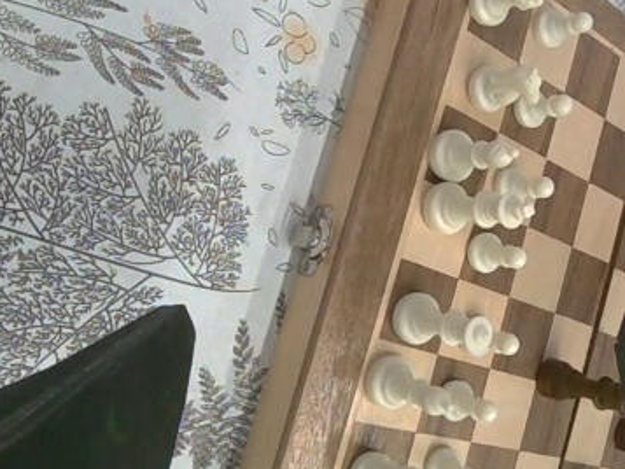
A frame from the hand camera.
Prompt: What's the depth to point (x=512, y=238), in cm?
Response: approximately 30.4 centimeters

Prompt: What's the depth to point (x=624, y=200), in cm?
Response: approximately 34.0 centimeters

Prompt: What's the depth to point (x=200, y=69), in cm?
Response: approximately 25.8 centimeters

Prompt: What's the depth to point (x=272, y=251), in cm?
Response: approximately 27.7 centimeters

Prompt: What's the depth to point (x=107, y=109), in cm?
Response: approximately 24.4 centimeters

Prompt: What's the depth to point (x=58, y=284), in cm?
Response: approximately 24.1 centimeters

